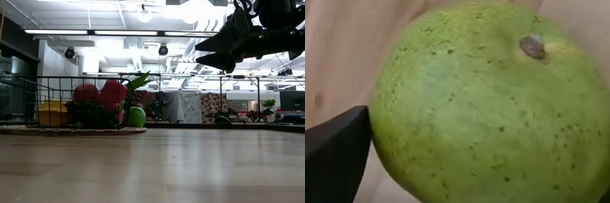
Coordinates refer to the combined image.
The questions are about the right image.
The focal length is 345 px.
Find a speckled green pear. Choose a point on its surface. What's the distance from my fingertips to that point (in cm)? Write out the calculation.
Where the fingertips would meet: at (502, 124), depth ≈ 11.0 cm
Speckled green pear: at (489, 105), depth ≈ 8.0 cm
Ahead = object depth - fingertip depth = 8.0 - 11.0 = -3.0 cm
Right of the fingertips ≈ -0.6 cm
Down from the fingertips ≈ -1.0 cm
Total distance = √(ahead² + right² + down²) = √((-3.0)² + (-0.6)² + (-1.0)²) = 3.2 cm
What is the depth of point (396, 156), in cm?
8.7
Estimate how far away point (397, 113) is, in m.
0.09
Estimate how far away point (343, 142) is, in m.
0.09
